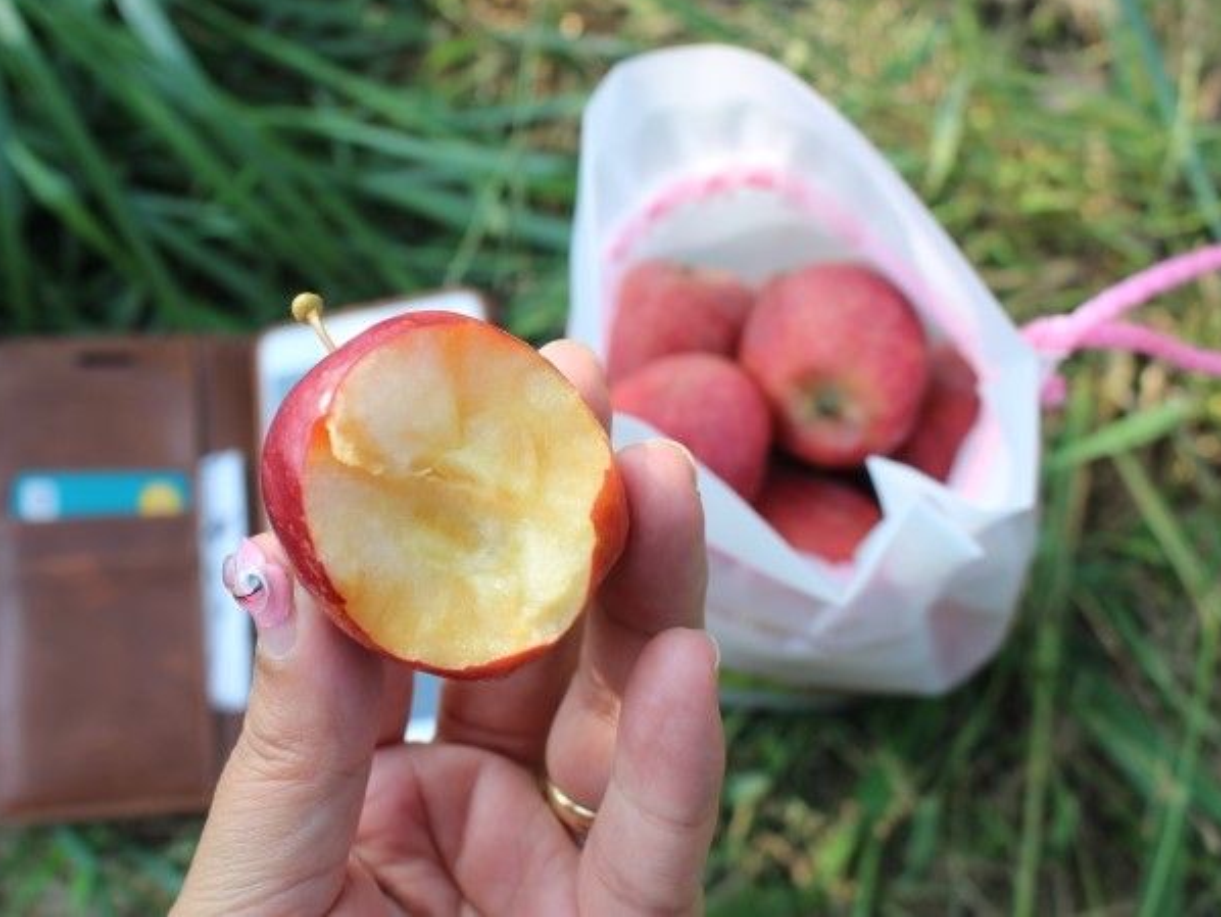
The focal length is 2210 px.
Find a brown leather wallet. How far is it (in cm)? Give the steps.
Position in the image: (101, 578)
Edge pixels: (84, 815), (117, 338)
Apparent span = sqrt((117 - 84)**2 + (815 - 338)**2) = 478 px
Real span ~ 14.4 cm
Distance = focal length * real span / apparent span = 2210 * 14.4 / 478 = 66.6 cm
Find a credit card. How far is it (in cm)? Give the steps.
Position in the image: (99, 495)
Edge pixels: (11, 497), (188, 493)
Apparent span = sqrt((188 - 11)**2 + (497 - 493)**2) = 177 px
Real span ~ 5.4 cm
Distance = focal length * real span / apparent span = 2210 * 5.4 / 177 = 67.4 cm
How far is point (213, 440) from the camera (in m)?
0.674
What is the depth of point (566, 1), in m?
0.725
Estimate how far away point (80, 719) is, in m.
0.653
